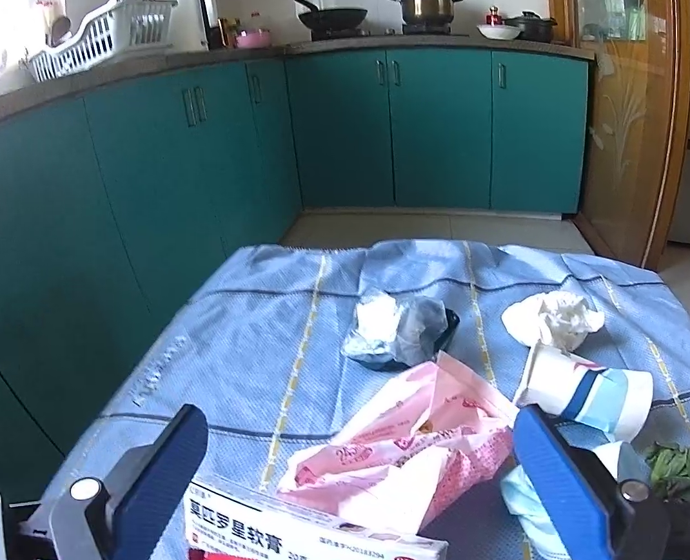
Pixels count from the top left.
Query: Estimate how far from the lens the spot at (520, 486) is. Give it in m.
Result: About 0.169 m
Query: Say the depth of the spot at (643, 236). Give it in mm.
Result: About 994 mm
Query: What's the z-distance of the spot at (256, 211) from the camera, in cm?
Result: About 133.2 cm
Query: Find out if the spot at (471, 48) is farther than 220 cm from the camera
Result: No
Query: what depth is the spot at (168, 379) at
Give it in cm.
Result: About 30.8 cm
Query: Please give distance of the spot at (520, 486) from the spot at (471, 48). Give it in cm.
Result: About 159.3 cm
